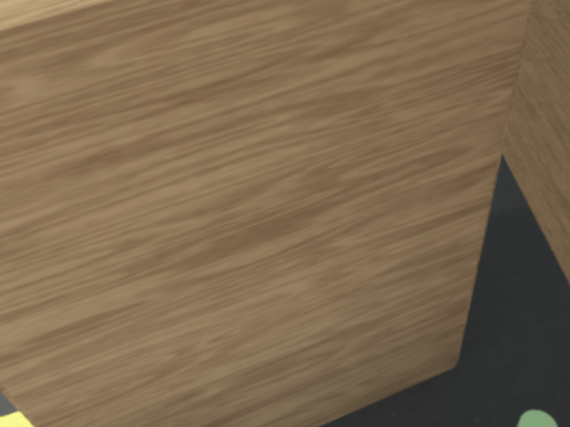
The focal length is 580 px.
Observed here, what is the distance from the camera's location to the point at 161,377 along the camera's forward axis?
0.55 m

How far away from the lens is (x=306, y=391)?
674mm

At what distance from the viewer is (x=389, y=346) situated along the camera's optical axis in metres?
0.68

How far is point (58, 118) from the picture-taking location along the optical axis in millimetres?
343

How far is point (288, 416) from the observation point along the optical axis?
69.6cm

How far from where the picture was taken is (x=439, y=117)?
0.47 m

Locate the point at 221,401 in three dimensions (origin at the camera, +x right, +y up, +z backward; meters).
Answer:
(-0.067, -0.201, -0.618)

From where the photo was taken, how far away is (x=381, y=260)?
0.56 metres

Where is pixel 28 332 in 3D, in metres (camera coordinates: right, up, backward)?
(-0.198, -0.092, -0.446)

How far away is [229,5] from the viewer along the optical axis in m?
0.34

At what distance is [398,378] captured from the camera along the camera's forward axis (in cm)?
74.2
